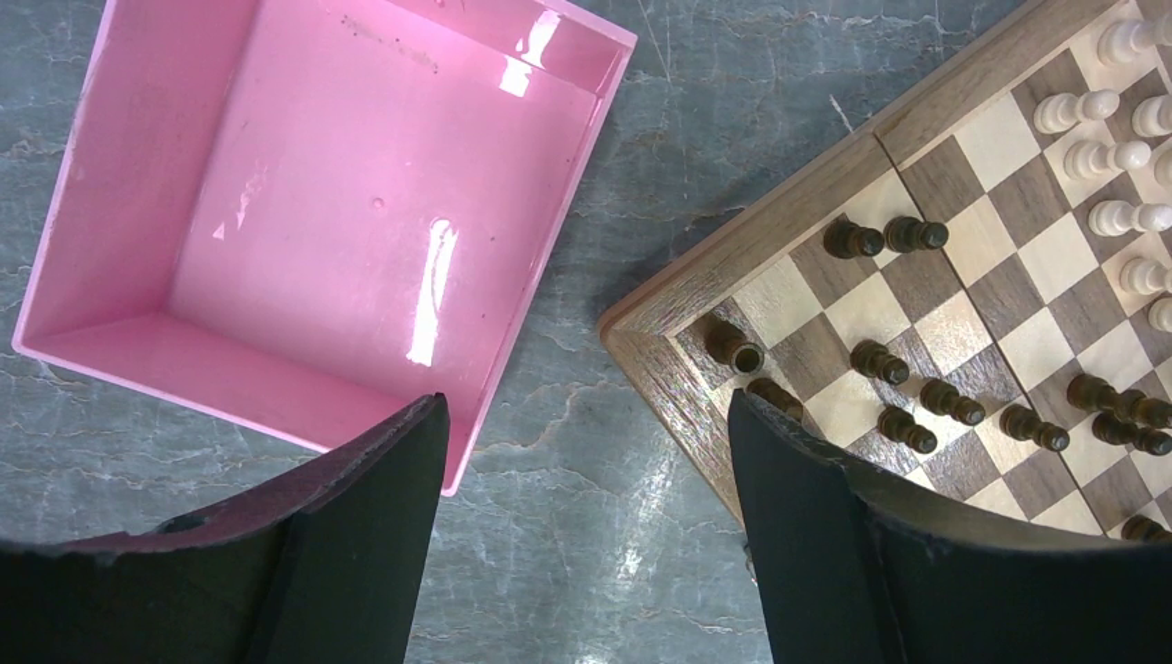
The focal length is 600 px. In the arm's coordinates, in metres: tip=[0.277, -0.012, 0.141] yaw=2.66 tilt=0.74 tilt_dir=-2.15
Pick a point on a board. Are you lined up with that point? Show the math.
Board: at (1002, 311)
Spot straight below the gripper: (566, 332)
Offset right in the image ≈ 0.197 m
Offset up in the image ≈ 0.010 m
Image right, in the arm's axes = (cos(yaw), sin(yaw)) = (cos(2.66), sin(2.66)) = (-0.886, 0.463)
Image up, in the arm's axes = (-sin(yaw), cos(yaw)) = (-0.463, -0.886)
Move = offset right · image right + offset up · image up = 0.197 · (-0.886, 0.463) + 0.010 · (-0.463, -0.886) = (-0.179, 0.082) m
New position = tip + move = (0.277, -0.012) + (-0.179, 0.082) = (0.098, 0.070) m
Distance to move = √((-0.179)² + 0.082²) = 0.197 m
Lined up (within 0.02 m)? 0.197 ≥ 0.02, so no
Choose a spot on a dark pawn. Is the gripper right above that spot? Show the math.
Dark pawn: at (941, 400)
Spot straight below the gripper: (566, 332)
Offset right in the image ≈ 0.164 m
Offset up in the image ≈ -0.028 m
Image right, in the arm's axes = (cos(yaw), sin(yaw)) = (cos(2.66), sin(2.66)) = (-0.886, 0.463)
Image up, in the arm's axes = (-sin(yaw), cos(yaw)) = (-0.463, -0.886)
Move = offset right · image right + offset up · image up = 0.164 · (-0.886, 0.463) + (-0.028) · (-0.463, -0.886) = (-0.132, 0.101) m
New position = tip + move = (0.277, -0.012) + (-0.132, 0.101) = (0.145, 0.089) m
Distance to move = √((-0.132)² + 0.101²) = 0.166 m
Lined up (within 0.02 m)? 0.166 ≥ 0.02, so no
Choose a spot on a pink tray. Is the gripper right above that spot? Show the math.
Pink tray: at (328, 152)
Spot straight below the gripper: (566, 332)
Offset right in the image ≈ -0.100 m
Offset up in the image ≈ 0.080 m
Image right, in the arm's axes = (cos(yaw), sin(yaw)) = (cos(2.66), sin(2.66)) = (-0.886, 0.463)
Image up, in the arm's axes = (-sin(yaw), cos(yaw)) = (-0.463, -0.886)
Move = offset right · image right + offset up · image up = -0.100 · (-0.886, 0.463) + 0.080 · (-0.463, -0.886) = (0.052, -0.117) m
New position = tip + move = (0.277, -0.012) + (0.052, -0.117) = (0.329, -0.129) m
Distance to move = √(0.052² + (-0.117)²) = 0.128 m
Lined up (within 0.02 m)? 0.128 ≥ 0.02, so no
